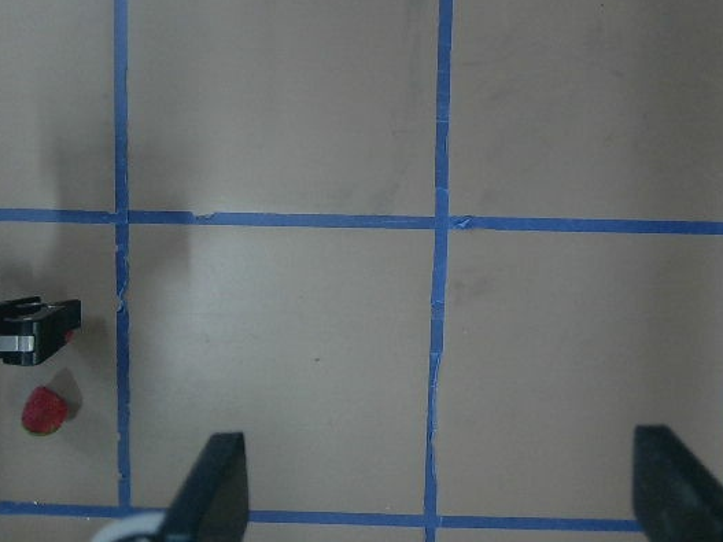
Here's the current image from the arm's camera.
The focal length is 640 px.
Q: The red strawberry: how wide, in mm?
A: I'd put it at 29 mm.
